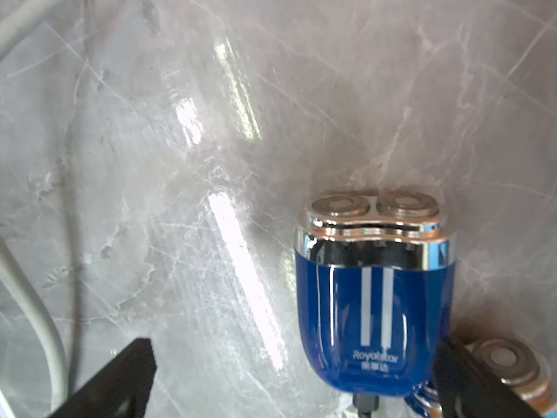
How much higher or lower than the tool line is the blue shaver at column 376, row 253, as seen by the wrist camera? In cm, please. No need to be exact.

Up: 2cm

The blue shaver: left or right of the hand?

Right

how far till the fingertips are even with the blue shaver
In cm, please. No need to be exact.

2cm

